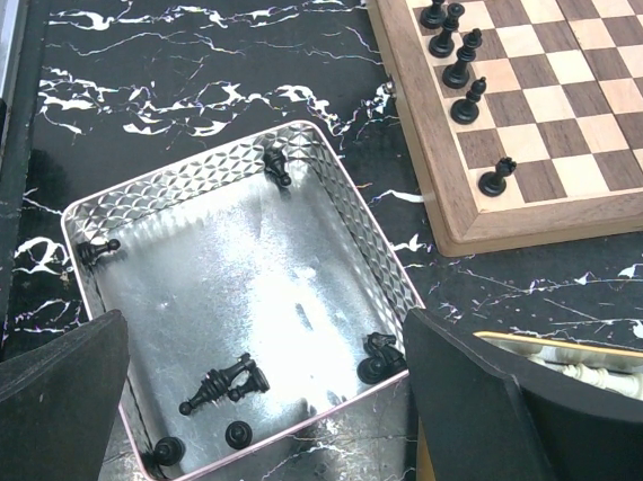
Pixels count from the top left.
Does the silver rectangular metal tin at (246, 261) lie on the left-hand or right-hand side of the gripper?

Left

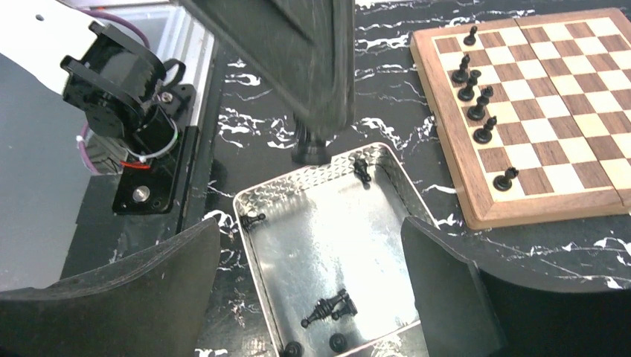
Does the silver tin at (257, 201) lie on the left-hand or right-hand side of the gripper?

Left

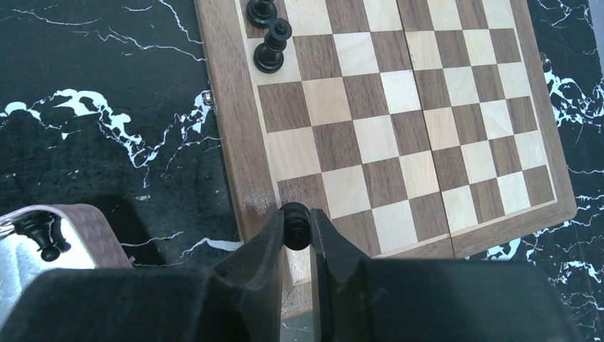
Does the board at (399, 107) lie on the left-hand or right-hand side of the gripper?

Right

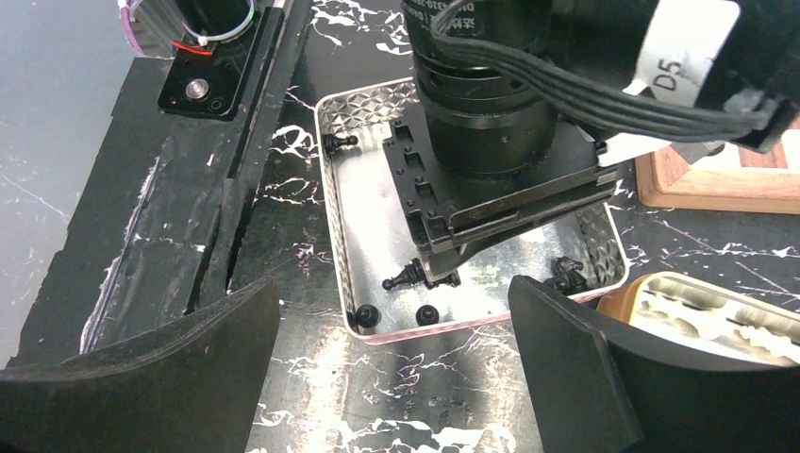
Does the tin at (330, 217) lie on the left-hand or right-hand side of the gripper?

Left

